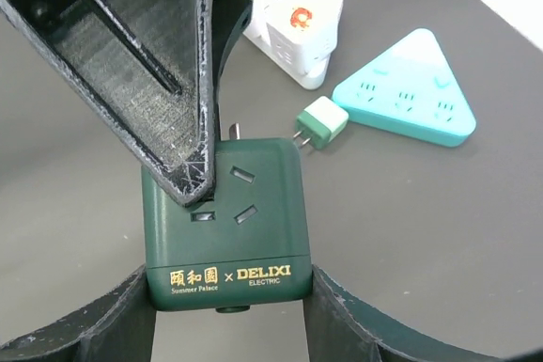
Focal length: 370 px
How far should the hand move laterally to line up with the white power strip @ (x=293, y=28)? Reply in plain English. The sideways correction needed to align the end effector with the white power strip @ (x=293, y=28) is 56 millimetres to the right.
Project the fingertip-to-white power strip @ (x=293, y=28) vector onto the approach axis: how long is it? Reply in plain English. The approach-axis offset between the TCP and the white power strip @ (x=293, y=28) is 301 millimetres.
fingers to the dark green cube plug @ (x=230, y=251) how far
Reply in plain English. From the end effector fingertips to the dark green cube plug @ (x=230, y=251) it is 25 millimetres.
